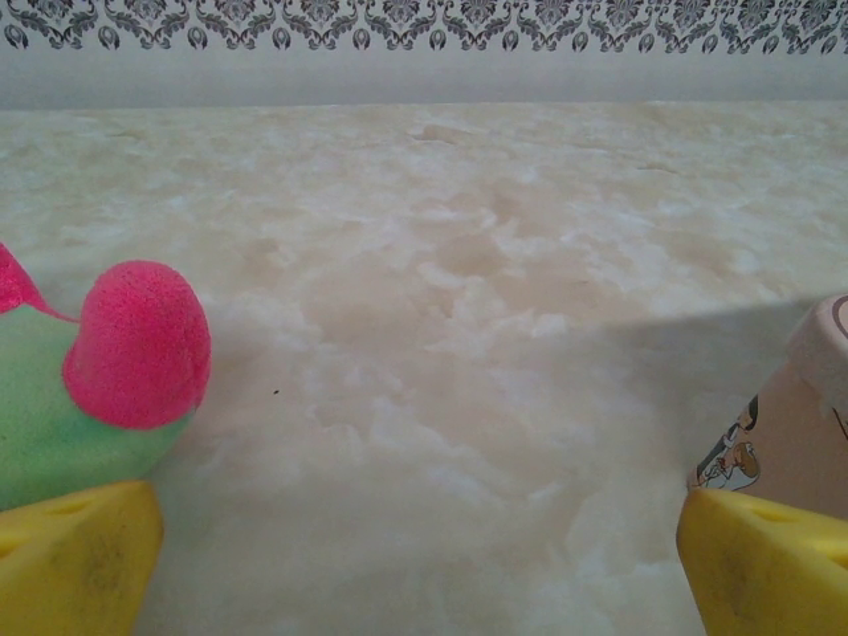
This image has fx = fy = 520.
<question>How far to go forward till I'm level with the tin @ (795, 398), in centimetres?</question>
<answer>About 5 cm, forward only.</answer>
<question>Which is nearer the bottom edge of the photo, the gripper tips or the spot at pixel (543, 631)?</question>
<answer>The spot at pixel (543, 631) is nearer the bottom of the photo than the gripper tips.</answer>
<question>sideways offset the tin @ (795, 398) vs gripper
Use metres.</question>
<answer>Maybe 0.10 m to the right.</answer>
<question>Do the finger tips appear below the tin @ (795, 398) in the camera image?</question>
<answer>Yes.</answer>
